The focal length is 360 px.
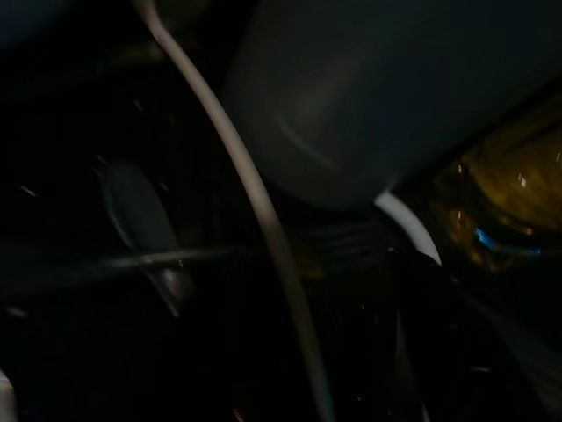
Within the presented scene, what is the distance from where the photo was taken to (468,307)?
0.076 m

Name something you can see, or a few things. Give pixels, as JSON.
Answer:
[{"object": "white cable", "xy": [263, 229]}]

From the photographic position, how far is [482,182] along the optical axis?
9.27 inches

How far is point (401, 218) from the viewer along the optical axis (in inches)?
7.21

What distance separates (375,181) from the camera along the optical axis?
145 millimetres

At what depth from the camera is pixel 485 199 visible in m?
0.238

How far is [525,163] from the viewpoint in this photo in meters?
0.219
